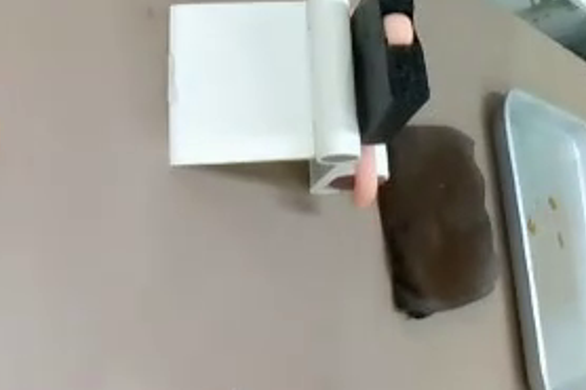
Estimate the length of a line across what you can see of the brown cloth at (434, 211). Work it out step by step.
Actual size ≈ 16.0 cm
Edges: (420, 127), (451, 308)
Apparent size = √((451 − 420)² + (308 − 127)²) = 184 px
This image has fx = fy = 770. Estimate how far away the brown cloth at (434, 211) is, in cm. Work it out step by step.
Depth = focal length × actual size ÷ apparent size = 770 × 16.0 ÷ 184 = 67.0 cm
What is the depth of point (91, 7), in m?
0.40
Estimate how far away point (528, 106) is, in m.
0.88
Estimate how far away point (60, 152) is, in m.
0.37
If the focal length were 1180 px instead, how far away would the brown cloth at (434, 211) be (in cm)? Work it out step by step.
Depth = focal length × actual size ÷ apparent size = 1180 × 16.0 ÷ 184 = 102.6 cm
